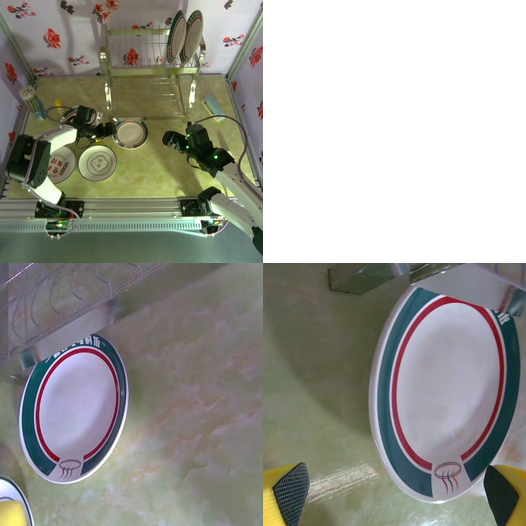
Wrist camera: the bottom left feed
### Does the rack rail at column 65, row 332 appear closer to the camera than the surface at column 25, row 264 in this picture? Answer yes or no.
yes

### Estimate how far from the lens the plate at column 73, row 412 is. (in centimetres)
33.9 cm

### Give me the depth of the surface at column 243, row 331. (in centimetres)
24.1 cm

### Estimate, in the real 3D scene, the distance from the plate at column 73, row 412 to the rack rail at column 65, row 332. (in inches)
4.0 in

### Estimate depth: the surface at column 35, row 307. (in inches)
17.6 in

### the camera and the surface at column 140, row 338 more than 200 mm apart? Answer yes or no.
yes

